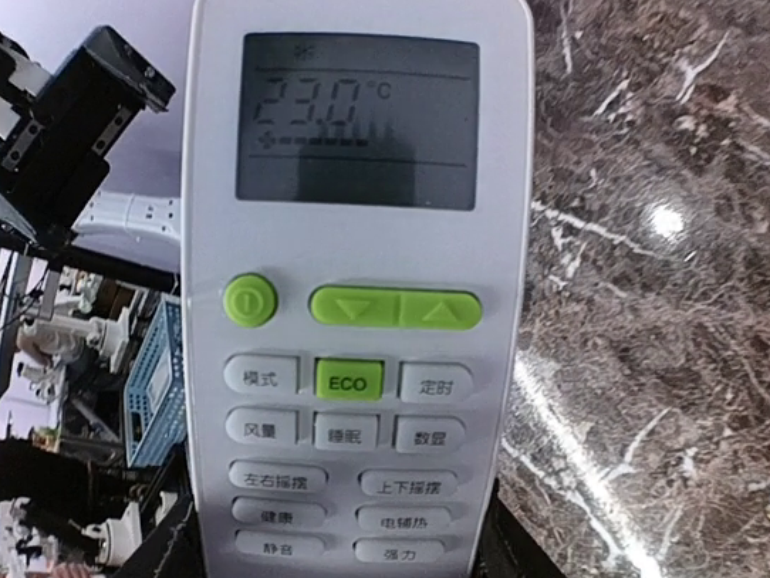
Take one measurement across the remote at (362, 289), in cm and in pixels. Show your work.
Actual span ≈ 5.4 cm
Edge pixels: (182, 289), (522, 289)
Span in pixels = 522 − 182 = 340 px
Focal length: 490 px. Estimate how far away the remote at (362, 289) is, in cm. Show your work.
Distance = focal length × actual span / span in pixels = 490 × 5.4 / 340 = 7.8 cm
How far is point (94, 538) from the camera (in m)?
0.864
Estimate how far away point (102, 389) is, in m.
3.376
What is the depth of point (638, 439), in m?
0.250
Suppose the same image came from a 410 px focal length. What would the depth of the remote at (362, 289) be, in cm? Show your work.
Distance = focal length × actual span / span in pixels = 410 × 5.4 / 340 = 6.5 cm
